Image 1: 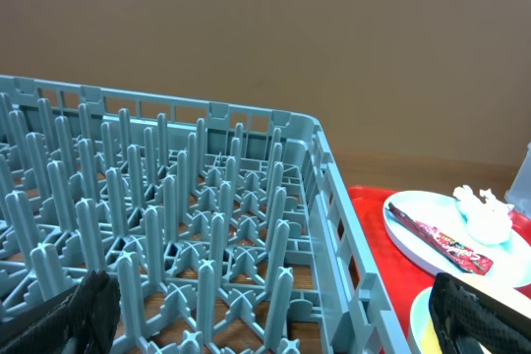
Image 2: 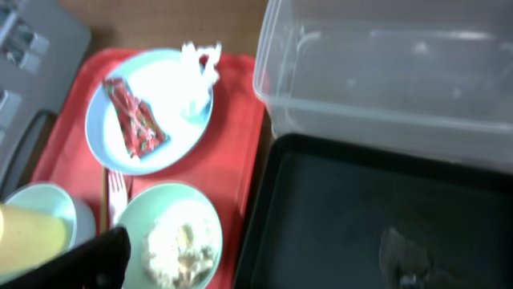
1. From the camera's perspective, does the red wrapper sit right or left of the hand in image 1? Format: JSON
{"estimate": "right"}
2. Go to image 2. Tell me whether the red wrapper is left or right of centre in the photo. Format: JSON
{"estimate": "left"}
